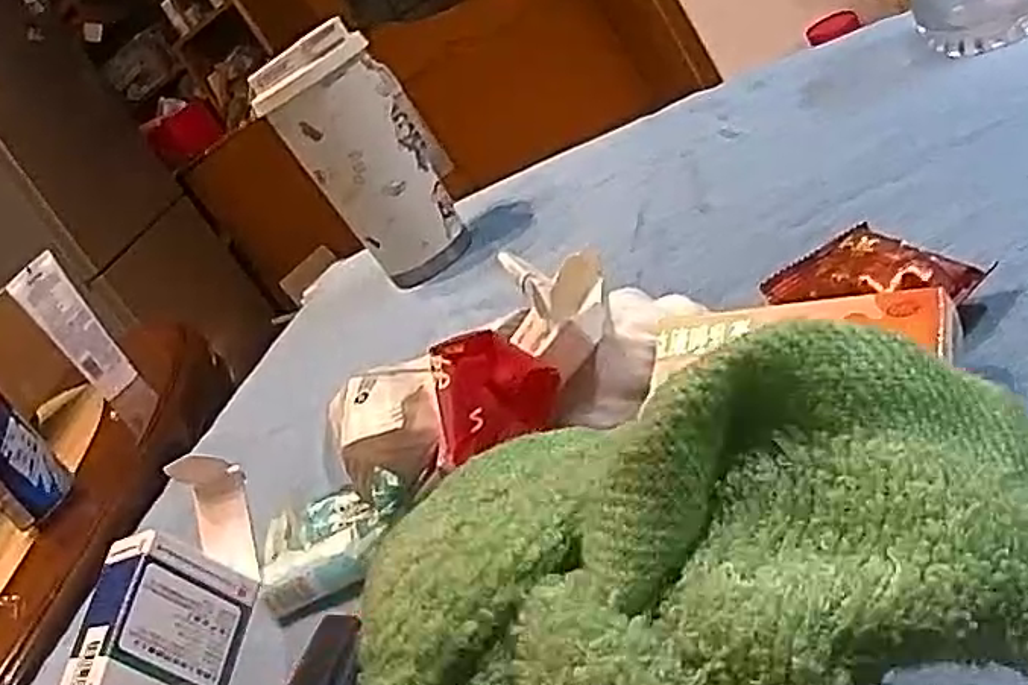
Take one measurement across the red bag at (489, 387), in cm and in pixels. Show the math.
Actual span ≈ 4.0 cm
Opposite edges: (438, 409), (547, 364)
Span in the image = √((547 − 438)² + (409 − 364)²) = 118 px
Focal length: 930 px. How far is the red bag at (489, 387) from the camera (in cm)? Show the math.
Depth = focal length × actual span / span in the image = 930 × 4.0 / 118 = 31.5 cm
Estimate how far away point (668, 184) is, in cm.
54.5
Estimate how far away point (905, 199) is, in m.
0.39
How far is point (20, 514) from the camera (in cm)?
63.4
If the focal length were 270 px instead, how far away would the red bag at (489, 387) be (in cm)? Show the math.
Depth = focal length × actual span / span in the image = 270 × 4.0 / 118 = 9.2 cm
